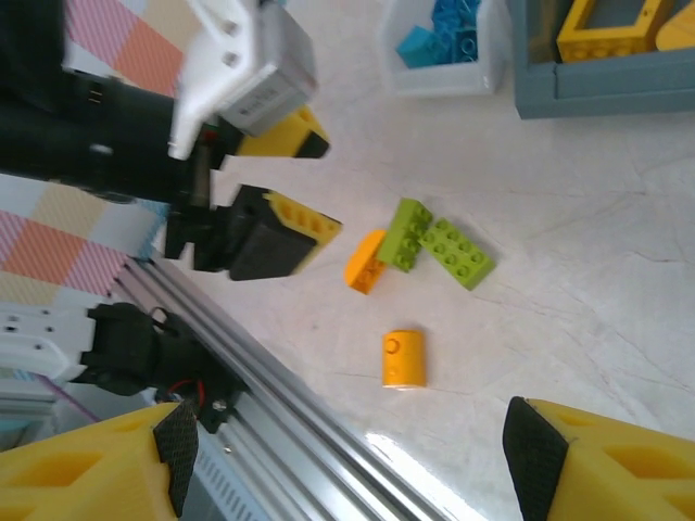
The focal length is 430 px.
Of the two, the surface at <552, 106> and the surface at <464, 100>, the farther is the surface at <464, 100>.
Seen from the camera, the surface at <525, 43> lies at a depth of 0.319 m.
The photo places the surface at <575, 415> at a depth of 0.080 m.
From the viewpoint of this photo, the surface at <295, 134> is 0.278 m away.
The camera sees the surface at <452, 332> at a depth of 0.364 m.
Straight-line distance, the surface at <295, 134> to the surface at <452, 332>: 0.209 m.
